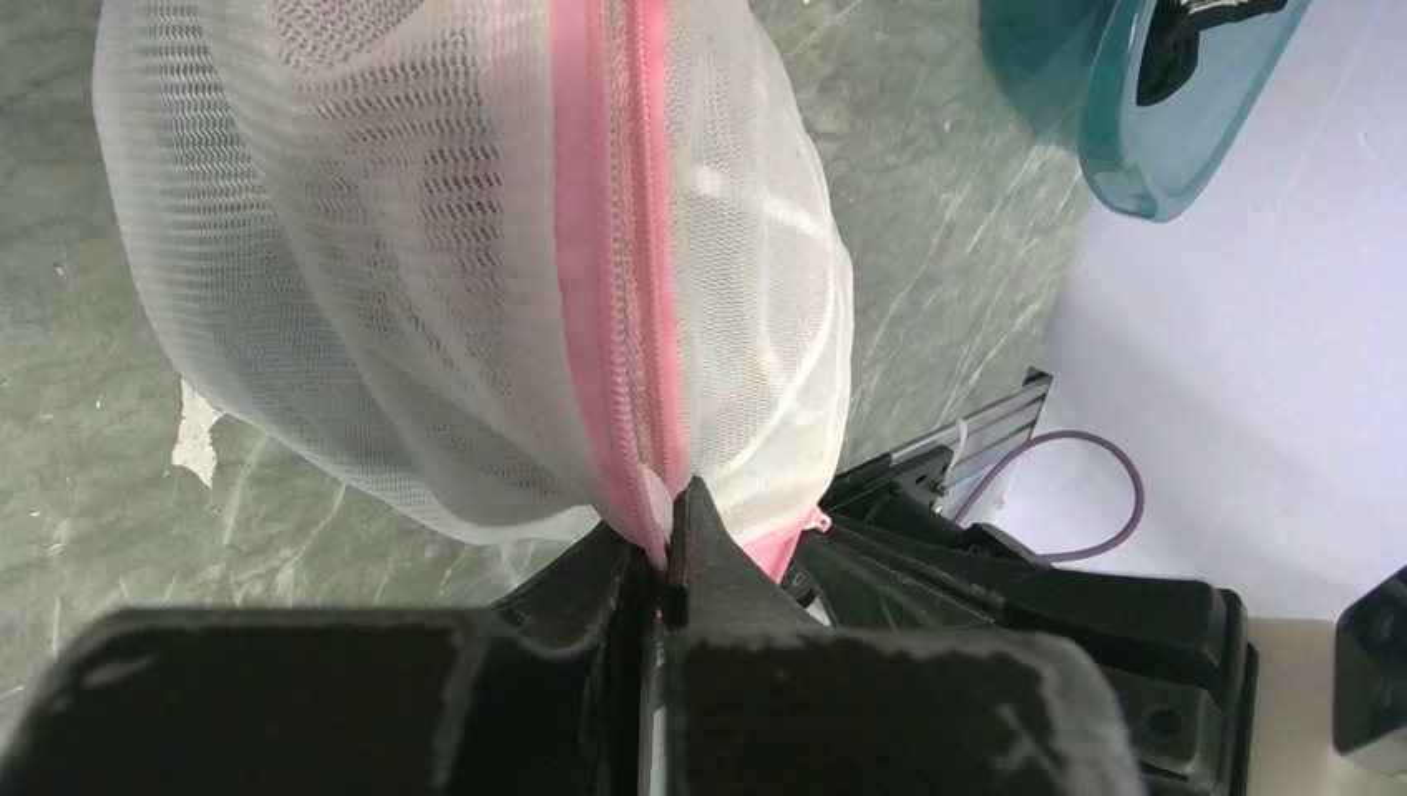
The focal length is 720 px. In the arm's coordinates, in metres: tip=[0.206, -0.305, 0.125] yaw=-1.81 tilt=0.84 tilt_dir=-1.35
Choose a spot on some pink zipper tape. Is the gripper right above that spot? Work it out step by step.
Pink zipper tape: at (614, 299)
Spot straight below the gripper: (421, 319)
Gap right in the picture ≈ -0.023 m (measured in the arm's xy plane; from this camera angle, the point appears right of the landing spot)
Gap up in the picture ≈ 0.053 m
Picture right, in the arm's axes = (cos(yaw), sin(yaw)) = (cos(-1.81), sin(-1.81)) = (-0.237, -0.972)
Picture up, in the arm's axes = (-sin(yaw), cos(yaw)) = (0.972, -0.237)
Move = gap right × picture right + gap up × picture up = -0.023 × (-0.237, -0.972) + 0.053 × (0.972, -0.237) = (0.057, 0.010) m
New position = tip + move = (0.206, -0.305) + (0.057, 0.010) = (0.263, -0.295) m
Length of the move = √(0.057² + 0.010²) = 0.058 m
Lined up (within 0.02 m)? 0.058 ≥ 0.02, so no
